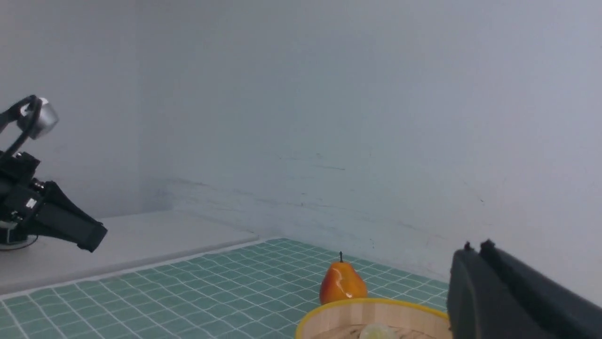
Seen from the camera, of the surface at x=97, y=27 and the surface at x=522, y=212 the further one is the surface at x=97, y=27.
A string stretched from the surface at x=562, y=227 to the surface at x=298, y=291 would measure 0.40m.
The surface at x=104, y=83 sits 1.18m from the camera.
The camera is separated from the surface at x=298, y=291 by 0.66m.
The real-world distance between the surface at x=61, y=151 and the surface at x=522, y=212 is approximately 1.07m.
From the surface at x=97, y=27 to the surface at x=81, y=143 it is 0.31m.
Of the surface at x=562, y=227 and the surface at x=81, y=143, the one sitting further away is the surface at x=81, y=143.
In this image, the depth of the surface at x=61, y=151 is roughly 1.12m.
